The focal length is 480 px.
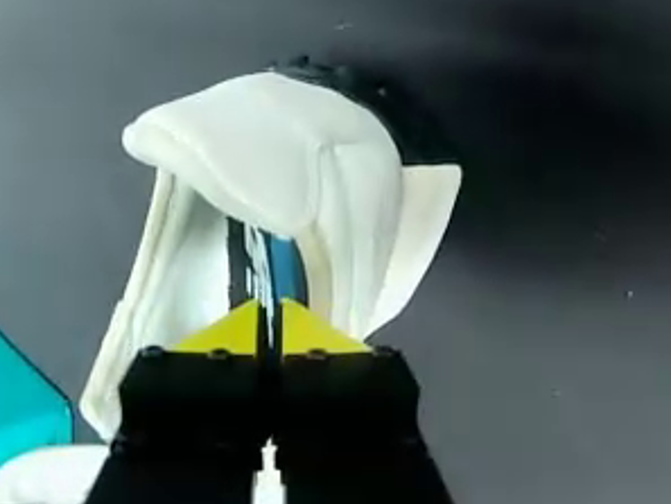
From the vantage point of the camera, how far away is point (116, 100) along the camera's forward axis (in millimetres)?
252

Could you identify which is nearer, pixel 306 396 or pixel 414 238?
pixel 306 396

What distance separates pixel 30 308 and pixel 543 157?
37.0cm

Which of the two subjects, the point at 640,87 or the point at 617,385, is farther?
the point at 617,385

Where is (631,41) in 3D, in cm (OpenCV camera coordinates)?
(12.3, -7.3, 15.1)

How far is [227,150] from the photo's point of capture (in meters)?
0.10

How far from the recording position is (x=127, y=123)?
0.824 ft

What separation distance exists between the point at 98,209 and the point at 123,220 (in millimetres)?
25

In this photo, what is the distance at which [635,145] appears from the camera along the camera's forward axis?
0.523 ft

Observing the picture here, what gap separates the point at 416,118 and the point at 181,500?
0.547 feet

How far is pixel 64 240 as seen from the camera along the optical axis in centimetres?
29.3

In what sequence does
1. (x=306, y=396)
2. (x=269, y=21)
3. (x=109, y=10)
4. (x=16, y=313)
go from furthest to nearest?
(x=16, y=313) > (x=109, y=10) > (x=269, y=21) > (x=306, y=396)

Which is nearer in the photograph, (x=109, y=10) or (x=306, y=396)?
(x=306, y=396)

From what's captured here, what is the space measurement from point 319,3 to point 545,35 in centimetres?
10.3

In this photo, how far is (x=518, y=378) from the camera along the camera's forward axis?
0.641 ft

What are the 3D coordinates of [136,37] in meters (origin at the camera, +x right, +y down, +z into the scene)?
(-0.116, -0.122, 0.239)

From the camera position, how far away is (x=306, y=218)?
0.11 meters

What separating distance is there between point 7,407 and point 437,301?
1.025ft

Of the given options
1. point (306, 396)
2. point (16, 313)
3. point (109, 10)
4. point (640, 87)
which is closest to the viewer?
point (306, 396)

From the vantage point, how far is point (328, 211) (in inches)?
4.62

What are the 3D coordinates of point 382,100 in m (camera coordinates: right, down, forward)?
(0.021, -0.062, 0.191)

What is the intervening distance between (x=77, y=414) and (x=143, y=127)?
319mm

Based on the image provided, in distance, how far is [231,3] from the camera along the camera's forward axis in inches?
8.33
